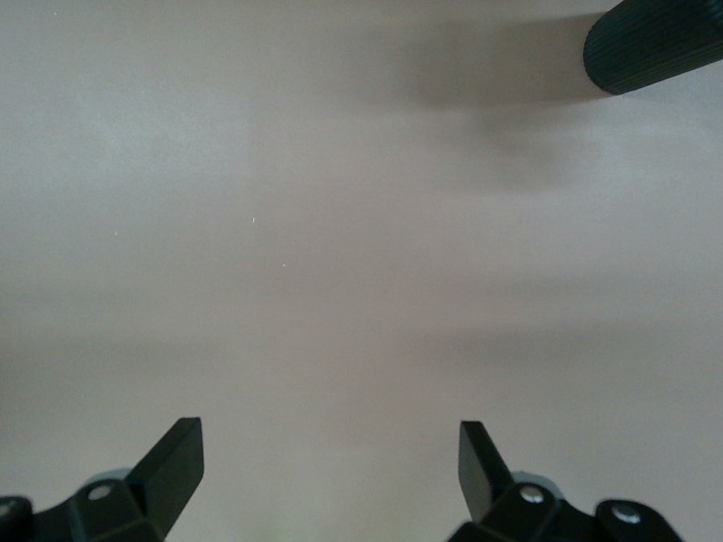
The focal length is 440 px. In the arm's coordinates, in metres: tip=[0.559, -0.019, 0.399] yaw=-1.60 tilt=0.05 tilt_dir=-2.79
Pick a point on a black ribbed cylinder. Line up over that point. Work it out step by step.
Black ribbed cylinder: pixel (646, 42)
Where the gripper would land: (347, 270)
Error right in the image ≈ 0.278 m
Error up in the image ≈ 0.229 m
Image right, in the arm's axes = (cos(yaw), sin(yaw)) = (cos(-1.60), sin(-1.60)) = (-0.029, -1.000)
Image up, in the arm's axes = (-sin(yaw), cos(yaw)) = (1.000, -0.029)
Move = error right × image right + error up × image up = 0.278 × (-0.029, -1.000) + 0.229 × (1.000, -0.029) = (0.221, -0.285) m
Goal = tip + move = (0.559, -0.019) + (0.221, -0.285) = (0.780, -0.304) m
Length of the move = √(0.221² + (-0.285)²) = 0.361 m
Lined up before the move (within 0.02 m)? 0.361 ≥ 0.02, so no
